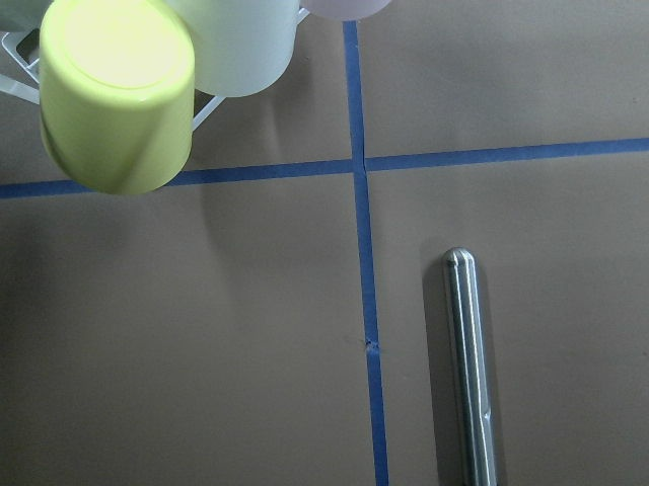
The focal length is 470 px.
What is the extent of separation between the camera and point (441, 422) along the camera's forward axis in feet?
1.150

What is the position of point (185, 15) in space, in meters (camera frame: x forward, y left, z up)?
(0.197, 0.059, 0.097)

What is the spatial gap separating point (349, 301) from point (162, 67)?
209 mm

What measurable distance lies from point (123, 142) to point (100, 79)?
30 mm

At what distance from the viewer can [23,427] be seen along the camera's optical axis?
340 mm

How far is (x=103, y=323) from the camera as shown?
1.110ft

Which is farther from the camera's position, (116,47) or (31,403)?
(31,403)

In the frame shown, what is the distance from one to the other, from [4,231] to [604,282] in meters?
0.436

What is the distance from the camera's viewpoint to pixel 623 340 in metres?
0.352

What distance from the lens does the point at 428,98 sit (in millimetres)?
337

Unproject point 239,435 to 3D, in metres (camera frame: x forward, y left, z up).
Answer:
(0.346, 0.062, -0.140)

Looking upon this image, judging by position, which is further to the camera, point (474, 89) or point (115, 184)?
point (474, 89)

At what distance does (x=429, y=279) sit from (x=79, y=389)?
26.6cm

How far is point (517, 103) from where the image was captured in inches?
13.36

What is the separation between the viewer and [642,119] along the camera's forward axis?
0.343m

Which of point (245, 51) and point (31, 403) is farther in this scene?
point (31, 403)

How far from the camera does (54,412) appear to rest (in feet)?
1.117

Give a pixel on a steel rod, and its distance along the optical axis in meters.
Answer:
(469, 366), 0.333 meters
